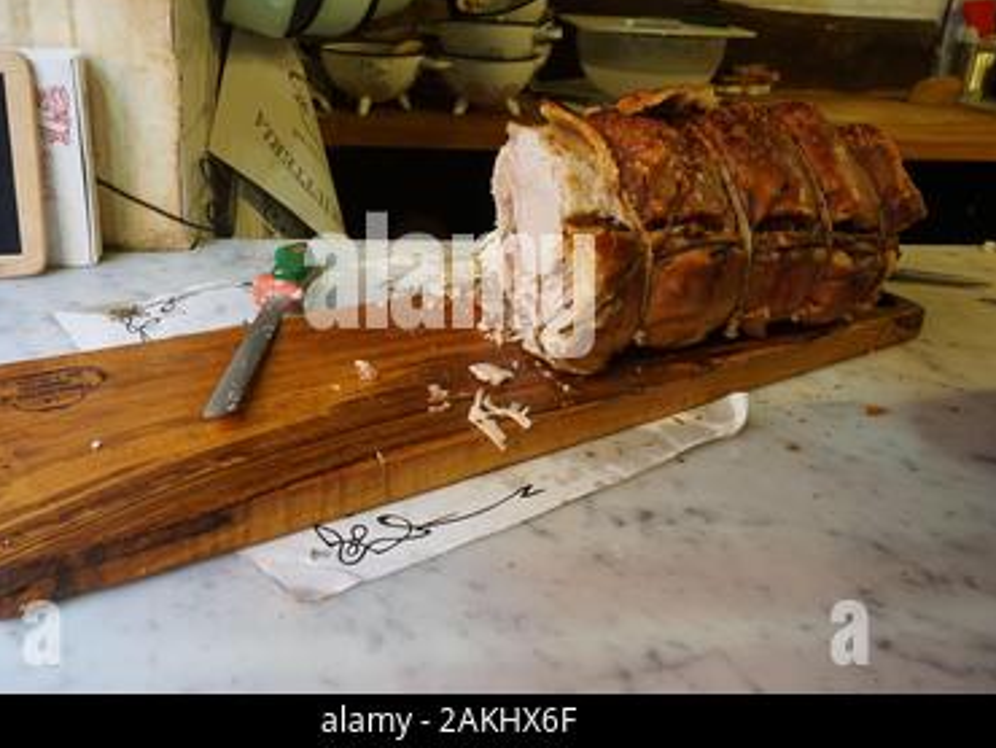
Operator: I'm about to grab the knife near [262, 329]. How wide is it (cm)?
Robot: 2.2 cm.
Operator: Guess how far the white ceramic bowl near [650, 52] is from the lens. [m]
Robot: 2.121 m.
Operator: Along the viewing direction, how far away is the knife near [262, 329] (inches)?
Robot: 44.8 in.
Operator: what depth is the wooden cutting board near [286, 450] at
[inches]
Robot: 38.2 in.
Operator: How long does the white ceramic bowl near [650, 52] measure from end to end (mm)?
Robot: 275 mm.
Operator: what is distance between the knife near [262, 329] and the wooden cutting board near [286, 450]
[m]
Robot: 0.193 m.
